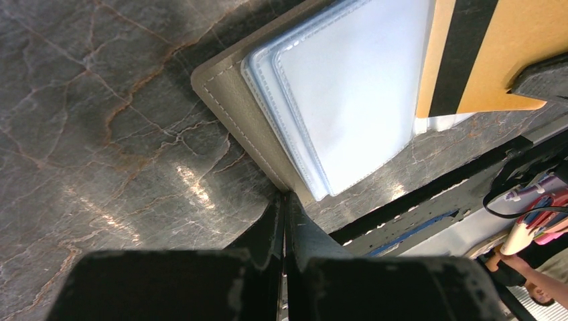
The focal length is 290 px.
Input: What distance is point column 229, row 25 from the camera at (cm)?
Output: 7.9
Input: From this vantage point, how far off is point column 29, row 219 (cm)?
Output: 9.5
Input: Estimate depth: point column 428, row 196. Give it in cm.
Output: 25.3
Input: I want to know how far point column 421, row 132 is from the camera. Give it in cm.
Output: 16.3
Input: From where this photo was taken, how far away is point column 465, row 117 (cm)?
Output: 17.3
Input: Which is the far one, point column 241, row 292 or point column 471, row 241?
Output: point column 471, row 241
